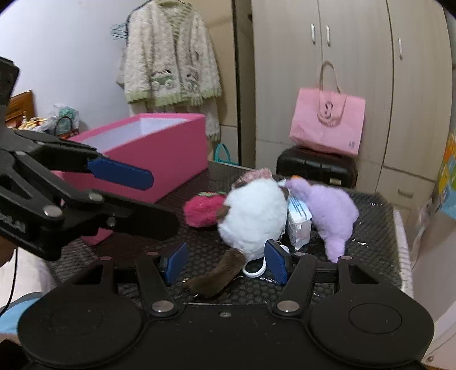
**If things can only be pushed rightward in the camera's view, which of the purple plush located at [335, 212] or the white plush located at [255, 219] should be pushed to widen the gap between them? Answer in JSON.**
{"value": "the purple plush"}

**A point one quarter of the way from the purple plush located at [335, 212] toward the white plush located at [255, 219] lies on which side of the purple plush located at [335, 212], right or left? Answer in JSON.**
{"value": "left"}

